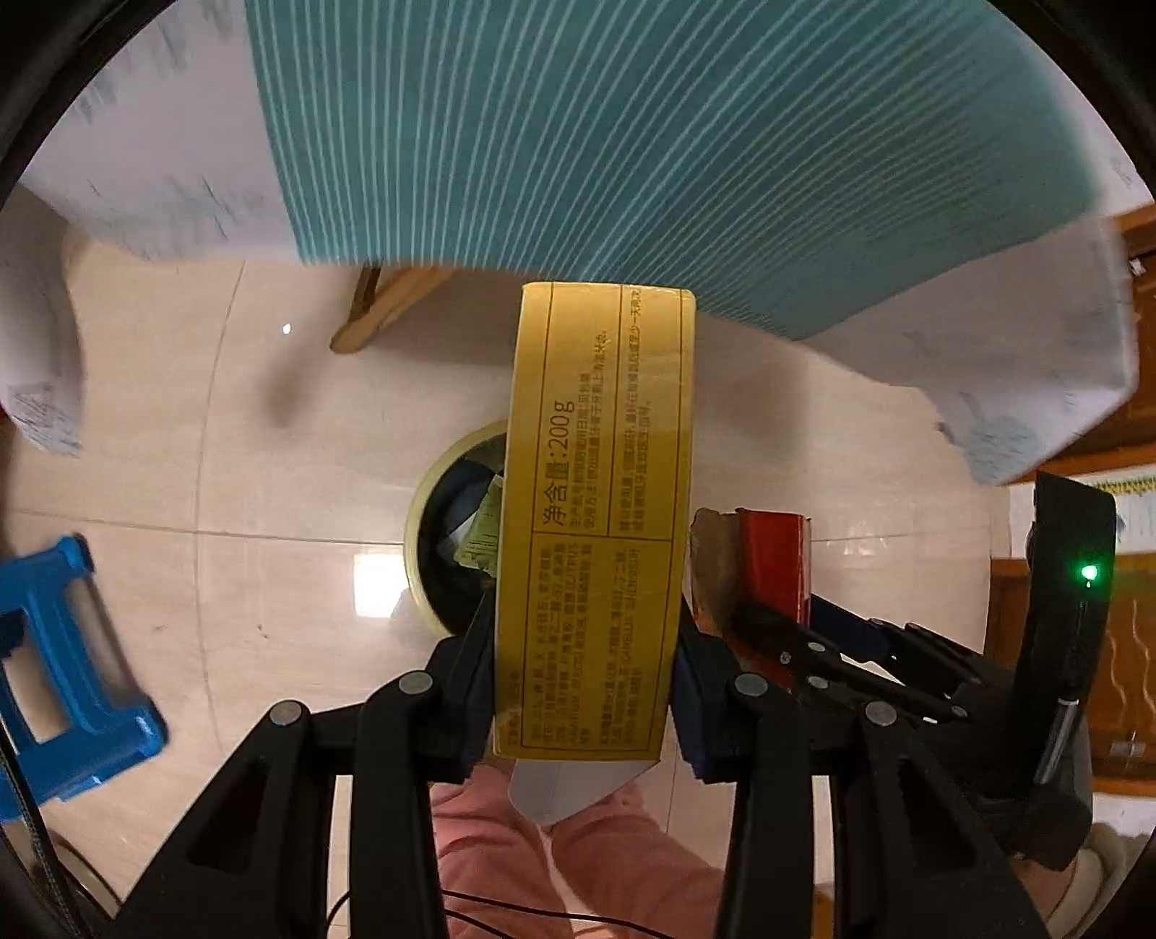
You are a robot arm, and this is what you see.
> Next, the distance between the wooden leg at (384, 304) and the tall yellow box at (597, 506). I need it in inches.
18.0
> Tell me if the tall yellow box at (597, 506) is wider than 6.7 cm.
no
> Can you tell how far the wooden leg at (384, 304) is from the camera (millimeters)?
435
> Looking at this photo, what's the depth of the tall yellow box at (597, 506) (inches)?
3.7
